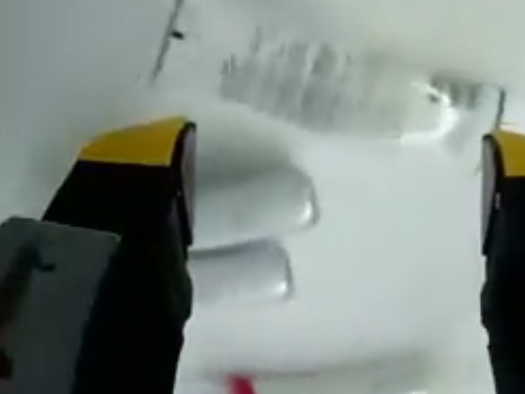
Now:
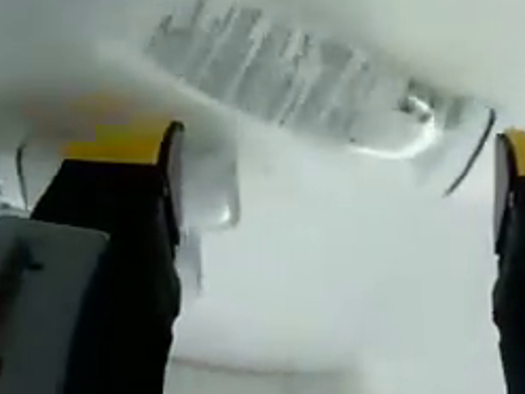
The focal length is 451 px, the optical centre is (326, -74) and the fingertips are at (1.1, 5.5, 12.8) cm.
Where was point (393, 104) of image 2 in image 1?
[423, 100]
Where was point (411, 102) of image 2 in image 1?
[436, 96]
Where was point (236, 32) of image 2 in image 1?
[291, 63]
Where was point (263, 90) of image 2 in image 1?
[321, 106]
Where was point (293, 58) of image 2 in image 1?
[340, 76]
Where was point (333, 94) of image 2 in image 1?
[376, 101]
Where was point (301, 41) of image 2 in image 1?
[345, 62]
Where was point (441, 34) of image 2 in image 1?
[447, 39]
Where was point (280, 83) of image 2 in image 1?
[334, 99]
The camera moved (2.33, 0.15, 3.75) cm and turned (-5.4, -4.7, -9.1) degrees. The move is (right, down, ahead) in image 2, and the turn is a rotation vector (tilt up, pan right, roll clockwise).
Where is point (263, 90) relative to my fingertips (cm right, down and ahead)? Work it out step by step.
Same point in image 1: (321, 106)
Lens distortion: small
Without the rotation = (321, 106) rotated by (5.4, 4.7, 9.1) degrees = (333, 58)
Disparity in x = 333 - 263 = 70 px
Pixels from centre = 333 - 326 = 7 px
Depth = (focal length × move right - pixels from centre × move ahead) / disparity = (451 × 2.33 - 7 × 3.75) / 70 = (1050.83 - 26.25) / 70 = 1024.58 / 70 = 14.6 cm
Right of the camera ≈ -2.1 cm
Down from the camera ≈ 5.6 cm
Offset = (right, down, depth) - fingertips = (-2.1, 5.6, 14.6) - (1.1, 5.5, 12.8) = (-3.2, 0.1, 1.8) cm
Between the fingers? no
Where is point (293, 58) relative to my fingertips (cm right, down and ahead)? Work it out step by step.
Same point in image 1: (340, 76)
Lens distortion: small
Without the rotation = (340, 76) rotated by (5.4, 4.7, 9.1) degrees = (356, 34)
Disparity in x = 356 - 293 = 63 px
Pixels from centre = 356 - 326 = 30 px
Depth = (focal length × move right - pixels from centre × move ahead) / disparity = (451 × 2.33 - 30 × 3.75) / 63 = (1050.83 - 112.5) / 63 = 938.33 / 63 = 14.9 cm
Right of the camera = (x - centre x) × depth / focal length = (293 - 326) × 14.9 / 451 = -1.1 cm
Down from the camera = (y - centre y) × depth / focal length = (58 - (-74)) × 14.9 / 451 = 4.4 cm
Offset = (right, down, depth) - fingertips = (-1.1, 4.4, 14.9) - (1.1, 5.5, 12.8) = (-2.2, -1.1, 2.1) cm
Between the fingers? no
